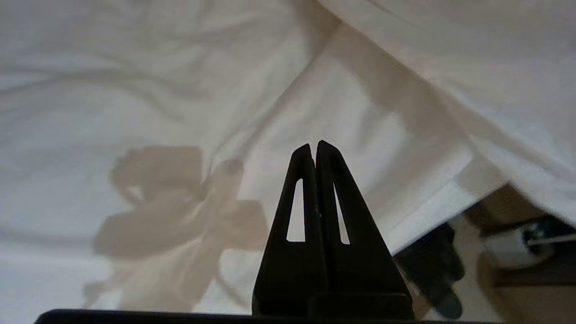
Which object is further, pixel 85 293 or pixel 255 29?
pixel 255 29

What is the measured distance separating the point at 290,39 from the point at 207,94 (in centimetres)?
12.1

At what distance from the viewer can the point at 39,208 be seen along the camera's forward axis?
222 mm

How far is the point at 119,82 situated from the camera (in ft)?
0.880

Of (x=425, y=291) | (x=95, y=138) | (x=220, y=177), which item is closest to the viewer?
(x=95, y=138)

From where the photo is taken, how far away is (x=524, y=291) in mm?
892

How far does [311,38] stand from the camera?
1.118ft

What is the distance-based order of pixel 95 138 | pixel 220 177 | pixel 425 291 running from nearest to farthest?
1. pixel 95 138
2. pixel 220 177
3. pixel 425 291

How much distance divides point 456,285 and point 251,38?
0.991 meters

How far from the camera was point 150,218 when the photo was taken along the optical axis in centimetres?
26.5

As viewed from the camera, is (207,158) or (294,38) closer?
(207,158)

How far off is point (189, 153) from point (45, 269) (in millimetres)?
144

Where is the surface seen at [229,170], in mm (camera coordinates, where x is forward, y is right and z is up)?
(300, -64, -6)

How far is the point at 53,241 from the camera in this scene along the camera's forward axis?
0.225m

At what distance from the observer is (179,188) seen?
275 millimetres

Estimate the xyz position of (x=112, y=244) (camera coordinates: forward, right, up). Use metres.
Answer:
(0.250, -0.155, -0.069)

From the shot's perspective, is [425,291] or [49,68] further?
[425,291]

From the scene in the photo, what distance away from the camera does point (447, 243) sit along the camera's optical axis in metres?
0.931

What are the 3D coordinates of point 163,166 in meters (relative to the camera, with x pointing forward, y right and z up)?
(0.267, -0.118, -0.002)

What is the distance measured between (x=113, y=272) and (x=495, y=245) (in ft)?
3.681

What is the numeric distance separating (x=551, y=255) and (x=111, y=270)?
1092 mm

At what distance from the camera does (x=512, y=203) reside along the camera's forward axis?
0.903 meters

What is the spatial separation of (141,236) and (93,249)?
0.037m
